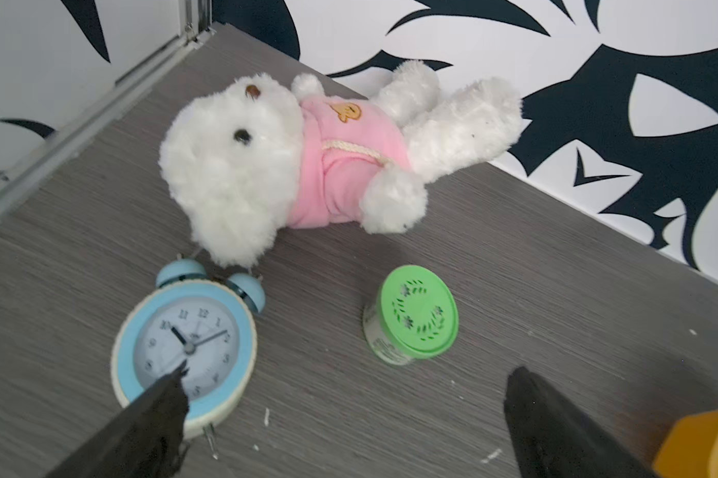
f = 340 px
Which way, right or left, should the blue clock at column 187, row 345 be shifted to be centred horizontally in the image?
right
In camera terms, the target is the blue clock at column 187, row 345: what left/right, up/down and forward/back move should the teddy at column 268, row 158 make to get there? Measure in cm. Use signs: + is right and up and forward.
[-3.8, -10.9, -4.8]
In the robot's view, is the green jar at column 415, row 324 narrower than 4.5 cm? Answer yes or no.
No.
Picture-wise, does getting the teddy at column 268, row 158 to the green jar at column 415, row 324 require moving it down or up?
down
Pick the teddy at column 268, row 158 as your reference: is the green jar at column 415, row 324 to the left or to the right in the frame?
right
